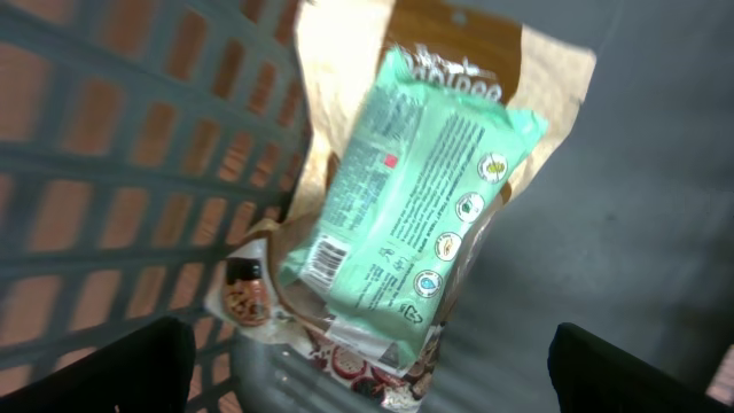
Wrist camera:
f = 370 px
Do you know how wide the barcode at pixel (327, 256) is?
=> approx. 15mm
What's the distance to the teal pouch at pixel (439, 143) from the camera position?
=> approx. 164mm
